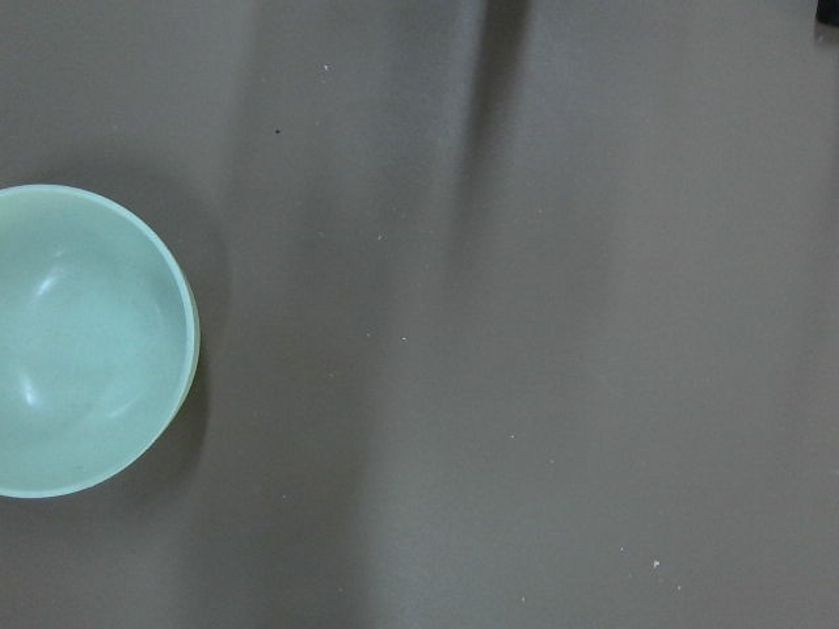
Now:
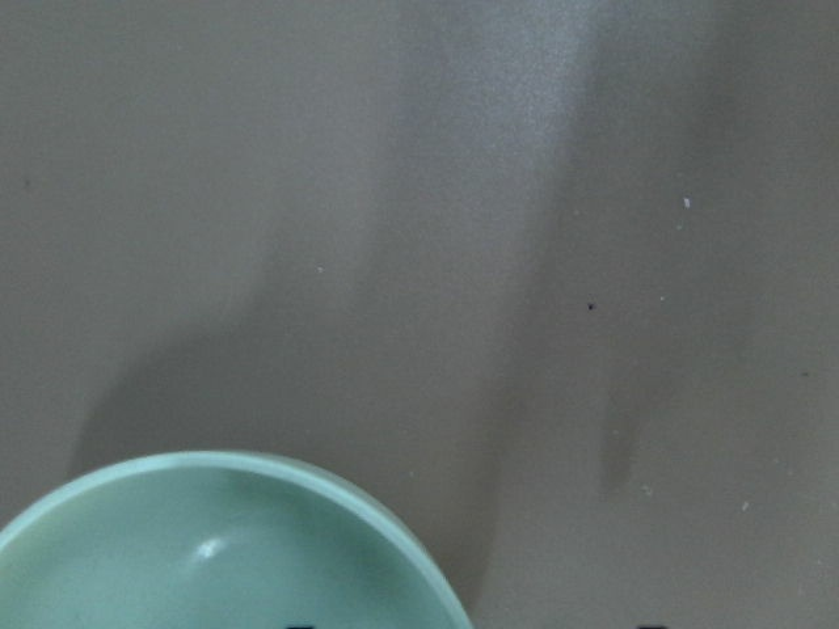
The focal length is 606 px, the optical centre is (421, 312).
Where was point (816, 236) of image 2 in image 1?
[402, 78]
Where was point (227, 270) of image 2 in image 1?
[57, 132]
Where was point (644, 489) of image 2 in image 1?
[319, 234]
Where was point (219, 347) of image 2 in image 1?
[56, 178]
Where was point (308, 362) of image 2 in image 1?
[111, 181]
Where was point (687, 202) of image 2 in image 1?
[326, 67]
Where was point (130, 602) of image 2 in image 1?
[7, 325]
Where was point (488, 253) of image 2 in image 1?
[213, 106]
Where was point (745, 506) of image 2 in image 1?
[379, 238]
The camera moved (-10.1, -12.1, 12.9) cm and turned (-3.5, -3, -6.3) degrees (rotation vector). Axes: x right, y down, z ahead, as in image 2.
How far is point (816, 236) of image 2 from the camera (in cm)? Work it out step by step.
Same point in image 1: (402, 78)
Lens distortion: small
Without the rotation = (402, 78) rotated by (3.5, 3, 6.3) degrees = (462, 35)
Disparity in x = 462 − 816 = -354 px
Pixels from centre = 462 − 421 = 41 px
Depth = (focal length × move right − pixels from centre × move ahead) ÷ disparity = (606 × (-10.1) − 41 × 12.9) ÷ (-354) = (-6120.6 − 528.9) ÷ (-354) = -6649.5 ÷ (-354) = 18.8 cm
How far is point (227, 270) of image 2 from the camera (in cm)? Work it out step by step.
Same point in image 1: (57, 132)
Lens distortion: small
Without the rotation = (57, 132) rotated by (3.5, 3, 6.3) degrees = (115, 60)
Disparity in y = 60 − 270 = -210 px
Pixels from centre = 60 − 312 = -252 px
Depth = (focal length × move down − pixels from centre × move ahead) ÷ disparity = (606 × (-12.1) − (-252) × 12.9) ÷ (-210) = (-7332.6 − (-3250.8)) ÷ (-210) = -4081.8 ÷ (-210) = 19.4 cm
